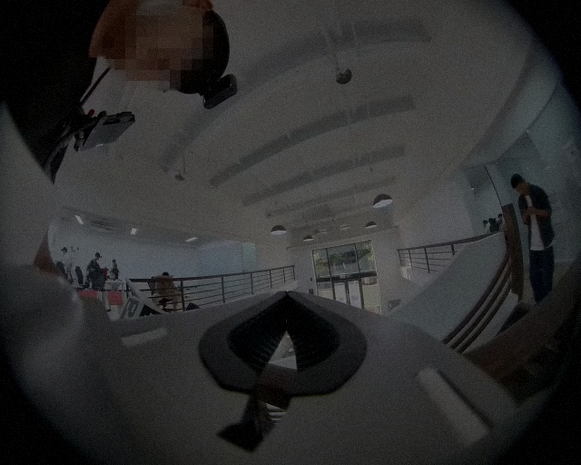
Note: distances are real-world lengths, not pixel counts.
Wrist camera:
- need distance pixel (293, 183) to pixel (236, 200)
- 1.90 m.
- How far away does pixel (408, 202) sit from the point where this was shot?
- 3.22 m.
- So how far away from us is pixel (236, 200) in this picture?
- 4.16 m.
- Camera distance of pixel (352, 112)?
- 1.78 m.
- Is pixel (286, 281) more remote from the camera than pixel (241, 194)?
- Yes.
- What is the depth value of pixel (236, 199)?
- 4.16 m.
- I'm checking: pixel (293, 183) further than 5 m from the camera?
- No.
